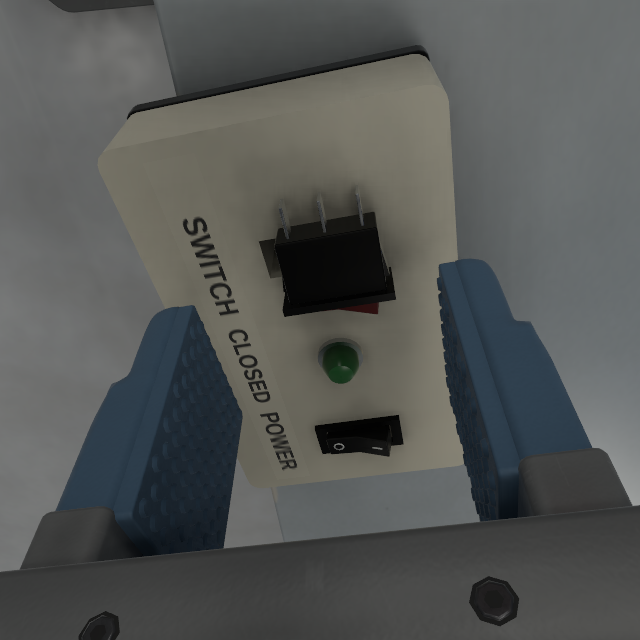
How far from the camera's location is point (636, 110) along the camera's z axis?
17.4 centimetres

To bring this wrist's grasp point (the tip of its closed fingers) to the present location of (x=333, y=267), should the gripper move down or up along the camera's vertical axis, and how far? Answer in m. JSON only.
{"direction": "up", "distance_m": 0.021}

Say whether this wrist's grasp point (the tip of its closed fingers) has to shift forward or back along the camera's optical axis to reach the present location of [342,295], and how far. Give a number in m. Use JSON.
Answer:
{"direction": "forward", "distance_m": 0.023}

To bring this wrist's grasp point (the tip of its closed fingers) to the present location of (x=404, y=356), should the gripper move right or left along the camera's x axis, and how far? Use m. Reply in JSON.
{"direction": "right", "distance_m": 0.026}

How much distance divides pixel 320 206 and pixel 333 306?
2.8 cm

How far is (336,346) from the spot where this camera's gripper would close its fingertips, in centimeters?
4.9

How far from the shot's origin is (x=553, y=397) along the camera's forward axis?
83 mm

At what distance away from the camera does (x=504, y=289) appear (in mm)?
218

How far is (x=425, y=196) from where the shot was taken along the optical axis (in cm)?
14.9

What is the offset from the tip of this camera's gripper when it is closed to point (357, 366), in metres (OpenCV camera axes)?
(0.010, 0.008, 0.049)

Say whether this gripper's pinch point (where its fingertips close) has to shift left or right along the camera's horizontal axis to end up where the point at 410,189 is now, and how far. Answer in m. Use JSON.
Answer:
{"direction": "right", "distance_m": 0.022}

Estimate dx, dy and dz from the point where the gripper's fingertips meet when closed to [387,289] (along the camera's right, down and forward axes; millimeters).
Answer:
(16, -15, 22)

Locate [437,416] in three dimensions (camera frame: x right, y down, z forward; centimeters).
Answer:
(4.3, 3.5, 20.5)

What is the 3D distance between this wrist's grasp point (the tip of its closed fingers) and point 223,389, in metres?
0.027

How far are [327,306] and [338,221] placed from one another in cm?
2.3

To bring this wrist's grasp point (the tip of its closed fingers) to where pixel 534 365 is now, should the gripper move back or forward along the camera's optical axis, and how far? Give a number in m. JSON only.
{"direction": "back", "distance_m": 0.043}

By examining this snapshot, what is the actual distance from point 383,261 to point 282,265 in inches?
1.07

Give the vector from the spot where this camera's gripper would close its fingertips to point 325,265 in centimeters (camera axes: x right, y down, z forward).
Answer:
(-0.1, -2.1, 1.8)

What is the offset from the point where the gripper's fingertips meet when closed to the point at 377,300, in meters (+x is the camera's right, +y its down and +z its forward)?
(0.014, -0.012, 0.022)

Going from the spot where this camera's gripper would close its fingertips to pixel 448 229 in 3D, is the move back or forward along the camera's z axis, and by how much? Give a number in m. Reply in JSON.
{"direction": "forward", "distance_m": 0.024}
